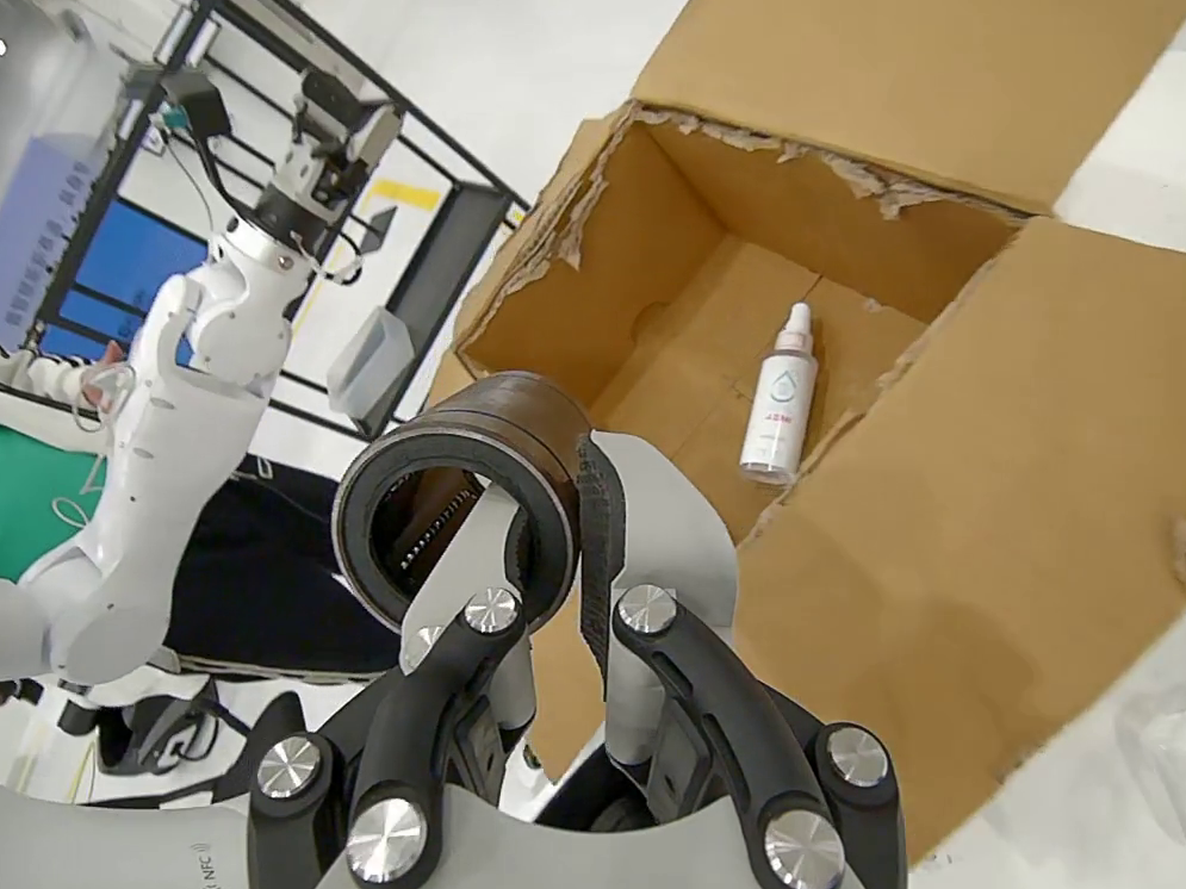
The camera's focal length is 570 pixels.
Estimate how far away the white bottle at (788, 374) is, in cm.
43.7
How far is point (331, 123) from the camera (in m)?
0.456
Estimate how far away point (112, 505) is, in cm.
48.5
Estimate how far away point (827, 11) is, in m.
0.303
